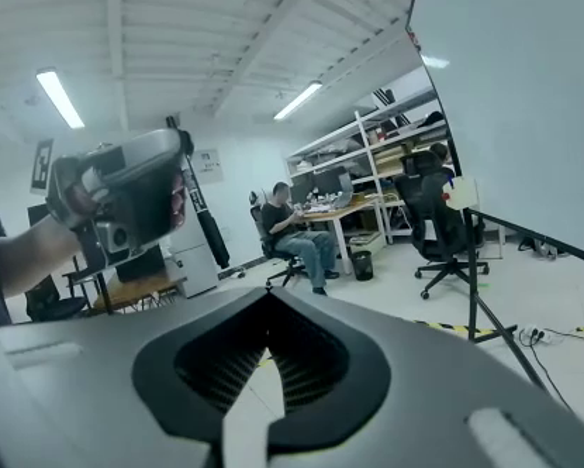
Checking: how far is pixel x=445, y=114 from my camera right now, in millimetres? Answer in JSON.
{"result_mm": 738}
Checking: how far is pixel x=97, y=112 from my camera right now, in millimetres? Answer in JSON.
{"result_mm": 1949}
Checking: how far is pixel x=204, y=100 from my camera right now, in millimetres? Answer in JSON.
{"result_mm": 2755}
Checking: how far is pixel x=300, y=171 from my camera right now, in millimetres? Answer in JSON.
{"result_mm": 4038}
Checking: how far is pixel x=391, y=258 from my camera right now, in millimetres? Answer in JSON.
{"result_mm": 2548}
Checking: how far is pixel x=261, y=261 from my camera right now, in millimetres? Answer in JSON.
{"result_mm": 3720}
